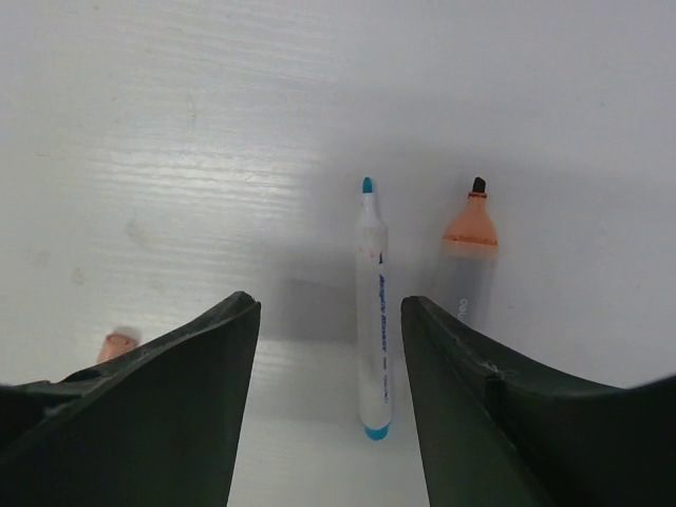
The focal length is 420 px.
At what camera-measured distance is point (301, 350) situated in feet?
0.591

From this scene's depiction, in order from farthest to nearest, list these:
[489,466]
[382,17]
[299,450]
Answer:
1. [299,450]
2. [382,17]
3. [489,466]

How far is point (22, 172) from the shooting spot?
16.9 cm

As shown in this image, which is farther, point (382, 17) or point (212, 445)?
point (382, 17)

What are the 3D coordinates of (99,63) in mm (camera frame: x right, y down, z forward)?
(-94, -75, 164)

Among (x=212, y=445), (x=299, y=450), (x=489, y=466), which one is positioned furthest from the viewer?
(x=299, y=450)

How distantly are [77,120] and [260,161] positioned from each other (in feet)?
0.249

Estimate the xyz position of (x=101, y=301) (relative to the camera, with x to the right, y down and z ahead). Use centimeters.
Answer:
(-10.0, 2.2, 17.7)

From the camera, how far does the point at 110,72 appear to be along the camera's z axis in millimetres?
165

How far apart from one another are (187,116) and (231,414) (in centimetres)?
11.7

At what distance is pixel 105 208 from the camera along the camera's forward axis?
0.563ft

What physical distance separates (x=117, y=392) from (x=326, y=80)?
141 millimetres

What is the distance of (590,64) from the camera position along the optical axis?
16.7 centimetres

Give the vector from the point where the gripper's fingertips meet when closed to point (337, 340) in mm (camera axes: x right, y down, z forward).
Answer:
(3, 20, 30)

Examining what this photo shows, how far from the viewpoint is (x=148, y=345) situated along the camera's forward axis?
0.308ft

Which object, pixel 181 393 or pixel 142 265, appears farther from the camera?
pixel 142 265

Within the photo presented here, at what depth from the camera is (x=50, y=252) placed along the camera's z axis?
0.570 feet

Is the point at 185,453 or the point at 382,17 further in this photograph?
the point at 382,17

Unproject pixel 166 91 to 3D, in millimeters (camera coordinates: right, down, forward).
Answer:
(-68, -64, 166)

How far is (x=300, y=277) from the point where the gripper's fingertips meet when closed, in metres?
0.030

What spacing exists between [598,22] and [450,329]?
0.149m

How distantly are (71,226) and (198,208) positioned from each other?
54mm

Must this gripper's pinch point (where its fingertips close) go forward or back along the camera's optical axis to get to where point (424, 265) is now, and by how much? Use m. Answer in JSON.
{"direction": "forward", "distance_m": 0.024}

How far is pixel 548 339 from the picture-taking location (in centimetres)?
18.1

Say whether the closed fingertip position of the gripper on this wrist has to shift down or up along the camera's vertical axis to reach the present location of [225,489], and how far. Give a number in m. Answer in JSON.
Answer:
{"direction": "down", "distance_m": 0.045}

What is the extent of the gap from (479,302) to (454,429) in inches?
3.47

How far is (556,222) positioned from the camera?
0.175m
